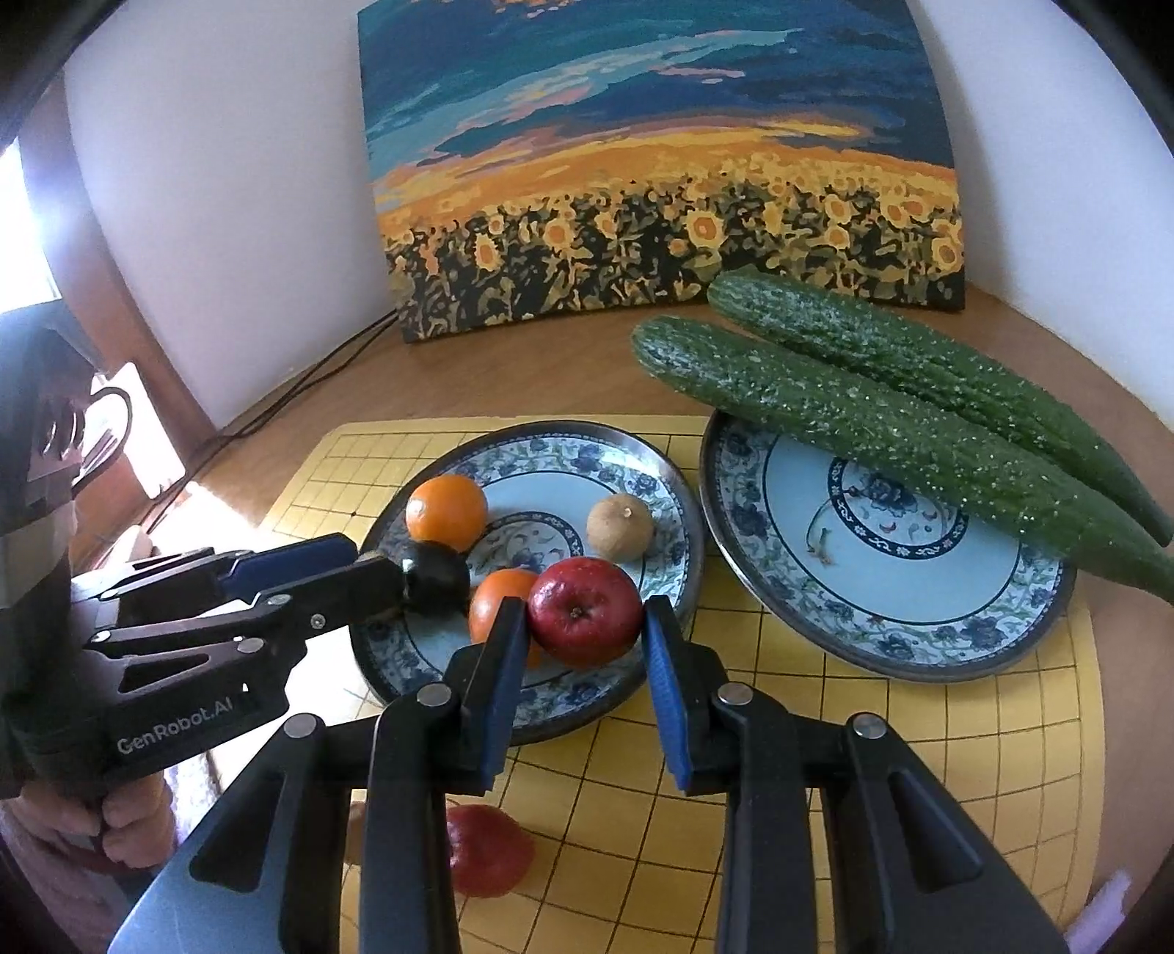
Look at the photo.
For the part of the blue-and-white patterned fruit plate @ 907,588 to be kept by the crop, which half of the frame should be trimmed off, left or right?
Left.

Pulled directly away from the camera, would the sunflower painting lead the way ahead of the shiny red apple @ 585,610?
Yes.

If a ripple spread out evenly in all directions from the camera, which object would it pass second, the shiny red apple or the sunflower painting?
The sunflower painting.

